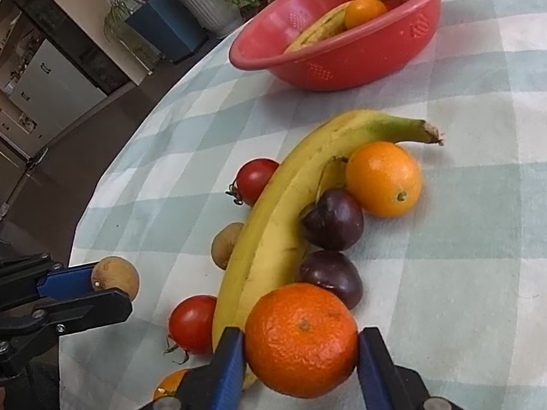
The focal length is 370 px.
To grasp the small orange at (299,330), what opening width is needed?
3.6 centimetres.

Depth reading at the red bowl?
21.3 centimetres.

